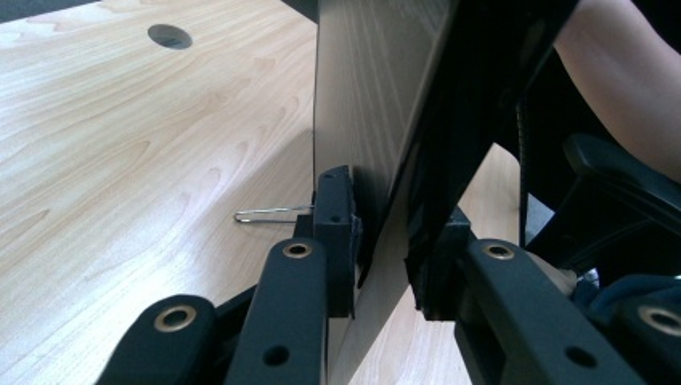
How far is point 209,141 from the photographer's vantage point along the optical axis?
1.141 feet

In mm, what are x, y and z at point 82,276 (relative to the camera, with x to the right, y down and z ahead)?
(-174, 57, 234)

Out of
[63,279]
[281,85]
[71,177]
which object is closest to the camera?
[63,279]

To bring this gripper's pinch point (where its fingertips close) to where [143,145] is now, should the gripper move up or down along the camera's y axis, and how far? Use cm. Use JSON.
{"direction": "up", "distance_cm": 4.5}

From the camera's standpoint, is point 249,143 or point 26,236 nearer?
point 26,236

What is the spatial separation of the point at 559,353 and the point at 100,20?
50.3 cm

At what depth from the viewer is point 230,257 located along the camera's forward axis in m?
0.285

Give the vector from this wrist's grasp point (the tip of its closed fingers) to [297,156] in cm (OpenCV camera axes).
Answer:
(-5.7, -4.2, 27.5)

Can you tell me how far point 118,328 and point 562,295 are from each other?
0.256 m

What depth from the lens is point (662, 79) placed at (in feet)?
1.169

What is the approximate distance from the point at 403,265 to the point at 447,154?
31 mm

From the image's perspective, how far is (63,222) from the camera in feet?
0.817

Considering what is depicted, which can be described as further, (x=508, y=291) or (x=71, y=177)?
(x=71, y=177)

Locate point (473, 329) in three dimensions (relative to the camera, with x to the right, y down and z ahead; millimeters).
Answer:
(28, 29, 73)

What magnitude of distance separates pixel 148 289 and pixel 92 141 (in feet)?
0.472

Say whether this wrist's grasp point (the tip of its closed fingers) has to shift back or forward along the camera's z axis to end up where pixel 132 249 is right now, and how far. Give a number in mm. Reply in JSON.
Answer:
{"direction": "forward", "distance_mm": 146}

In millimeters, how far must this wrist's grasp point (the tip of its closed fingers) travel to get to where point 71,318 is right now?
223

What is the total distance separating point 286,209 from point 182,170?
0.101 meters

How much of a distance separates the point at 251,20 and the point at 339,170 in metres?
0.488

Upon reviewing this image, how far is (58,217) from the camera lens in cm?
25.0

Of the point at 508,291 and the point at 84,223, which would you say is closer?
the point at 508,291

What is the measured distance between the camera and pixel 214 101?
0.384m

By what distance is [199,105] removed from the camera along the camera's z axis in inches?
14.69

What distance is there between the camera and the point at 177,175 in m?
0.311

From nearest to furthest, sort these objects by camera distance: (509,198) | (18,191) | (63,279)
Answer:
1. (63,279)
2. (18,191)
3. (509,198)

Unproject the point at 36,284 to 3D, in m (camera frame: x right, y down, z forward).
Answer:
(-0.194, 0.059, 0.221)

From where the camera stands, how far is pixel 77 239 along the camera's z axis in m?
0.246
